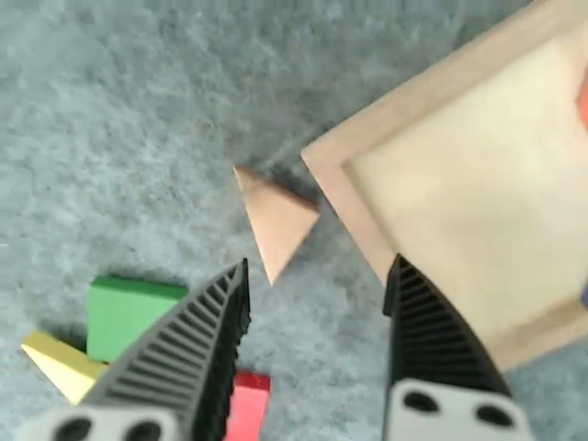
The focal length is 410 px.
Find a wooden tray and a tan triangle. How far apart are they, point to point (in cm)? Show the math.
Wooden tray: pixel (333, 175), depth ~ 14.4 cm
Tan triangle: pixel (276, 220), depth ~ 14.6 cm
Difference across the image ~ 2.5 cm
Depth difference = 14.6 - 14.4 = 0.2 cm
Straight-line distance = sqrt(difference across the image**2 + depth difference**2) = sqrt(2.5**2 + 0.2**2) = 2.5 cm
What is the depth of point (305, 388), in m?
0.18
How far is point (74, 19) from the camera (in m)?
0.13
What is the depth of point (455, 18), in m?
0.13
